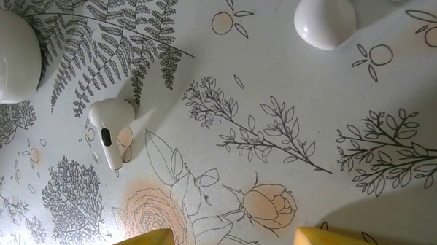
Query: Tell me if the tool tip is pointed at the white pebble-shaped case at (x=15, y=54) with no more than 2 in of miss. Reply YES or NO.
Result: NO
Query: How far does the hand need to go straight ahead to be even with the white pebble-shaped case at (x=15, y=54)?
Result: about 3.1 in
